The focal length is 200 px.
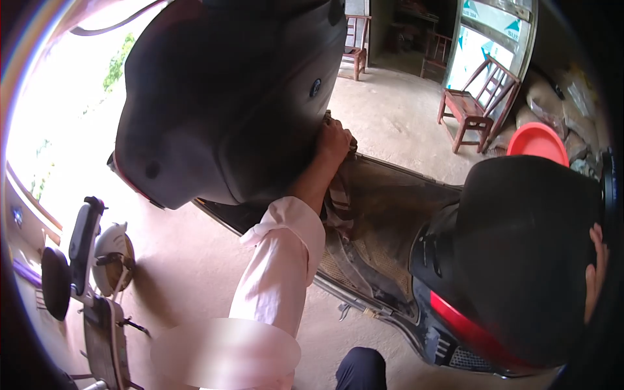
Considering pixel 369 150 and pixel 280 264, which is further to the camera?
pixel 369 150

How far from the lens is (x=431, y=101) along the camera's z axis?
1395 mm

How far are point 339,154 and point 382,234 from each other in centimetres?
26.5

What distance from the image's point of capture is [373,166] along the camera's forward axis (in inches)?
25.12

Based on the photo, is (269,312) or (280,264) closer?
(269,312)

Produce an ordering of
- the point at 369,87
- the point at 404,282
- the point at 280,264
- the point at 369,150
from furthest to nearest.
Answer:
1. the point at 369,87
2. the point at 369,150
3. the point at 404,282
4. the point at 280,264

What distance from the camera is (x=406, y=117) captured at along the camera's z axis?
50.44 inches

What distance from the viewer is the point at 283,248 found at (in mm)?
239

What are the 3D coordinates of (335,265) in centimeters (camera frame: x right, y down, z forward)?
(6.8, 19.0, 52.9)

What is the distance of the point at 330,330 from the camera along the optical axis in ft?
2.088

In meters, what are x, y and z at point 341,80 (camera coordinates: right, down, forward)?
(0.285, -1.077, 1.619)

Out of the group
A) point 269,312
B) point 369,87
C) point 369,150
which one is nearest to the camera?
point 269,312

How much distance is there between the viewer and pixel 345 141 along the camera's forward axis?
44.2 cm

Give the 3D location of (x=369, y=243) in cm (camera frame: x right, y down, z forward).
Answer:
(16.4, 12.9, 52.9)

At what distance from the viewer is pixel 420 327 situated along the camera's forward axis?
14.83 inches

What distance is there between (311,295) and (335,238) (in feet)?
1.044

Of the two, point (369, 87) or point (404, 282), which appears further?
point (369, 87)

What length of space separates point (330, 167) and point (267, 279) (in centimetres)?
25.4

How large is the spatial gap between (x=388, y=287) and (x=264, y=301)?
15.40 inches

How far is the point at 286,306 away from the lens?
0.630 ft

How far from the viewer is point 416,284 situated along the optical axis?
0.420 meters

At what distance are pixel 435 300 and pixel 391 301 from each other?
4.93 inches

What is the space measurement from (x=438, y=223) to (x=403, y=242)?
0.384 feet
